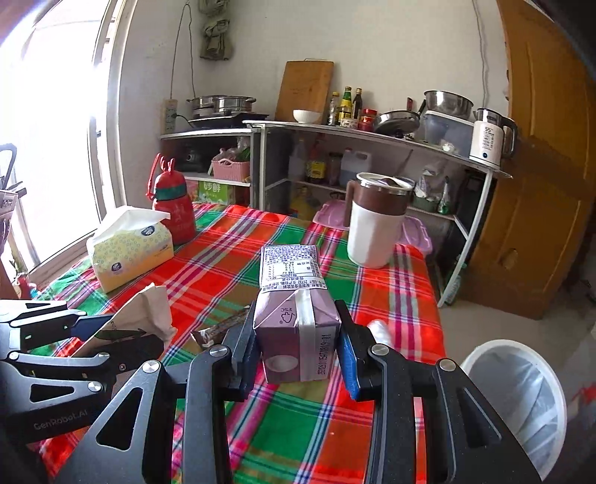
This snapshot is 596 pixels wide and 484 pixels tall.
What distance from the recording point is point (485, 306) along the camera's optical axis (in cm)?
96.1

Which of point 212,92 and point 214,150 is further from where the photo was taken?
point 212,92

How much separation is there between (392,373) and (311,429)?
0.440 ft

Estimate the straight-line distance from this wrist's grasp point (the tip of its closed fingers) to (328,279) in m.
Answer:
0.192

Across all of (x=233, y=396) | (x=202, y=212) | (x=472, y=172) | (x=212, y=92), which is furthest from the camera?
(x=212, y=92)

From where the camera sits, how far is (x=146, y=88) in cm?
85.0

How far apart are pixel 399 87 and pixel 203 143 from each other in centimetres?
118.3

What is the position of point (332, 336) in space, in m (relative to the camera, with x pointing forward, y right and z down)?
(0.092, 0.015, 0.037)

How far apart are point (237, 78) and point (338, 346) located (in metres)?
1.723

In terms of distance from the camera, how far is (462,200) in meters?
0.980

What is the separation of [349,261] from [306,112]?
2.598 ft

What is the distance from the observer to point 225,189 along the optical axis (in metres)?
1.163

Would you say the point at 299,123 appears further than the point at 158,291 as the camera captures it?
Yes

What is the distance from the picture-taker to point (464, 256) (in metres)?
0.813

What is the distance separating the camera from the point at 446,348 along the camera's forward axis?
0.771 m

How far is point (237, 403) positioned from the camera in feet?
0.525

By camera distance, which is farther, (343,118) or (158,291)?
(343,118)

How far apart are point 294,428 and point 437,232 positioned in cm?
137.1

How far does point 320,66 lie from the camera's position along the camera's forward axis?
1014 millimetres

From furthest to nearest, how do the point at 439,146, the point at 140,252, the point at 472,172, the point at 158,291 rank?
the point at 472,172 > the point at 439,146 > the point at 140,252 > the point at 158,291

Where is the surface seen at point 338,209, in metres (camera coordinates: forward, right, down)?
(1.111, 0.210, -0.206)

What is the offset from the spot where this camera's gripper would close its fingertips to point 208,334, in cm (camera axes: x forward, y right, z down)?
(7.8, -8.9, 4.8)

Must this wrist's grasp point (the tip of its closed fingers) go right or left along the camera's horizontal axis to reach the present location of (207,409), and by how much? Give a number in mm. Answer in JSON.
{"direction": "left", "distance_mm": 26}

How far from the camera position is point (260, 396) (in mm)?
169

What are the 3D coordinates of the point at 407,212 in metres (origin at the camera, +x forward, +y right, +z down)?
(1.158, 0.618, -0.210)

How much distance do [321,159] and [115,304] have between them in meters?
1.175

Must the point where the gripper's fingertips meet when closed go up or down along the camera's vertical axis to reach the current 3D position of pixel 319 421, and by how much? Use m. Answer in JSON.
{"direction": "down", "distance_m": 0.105}
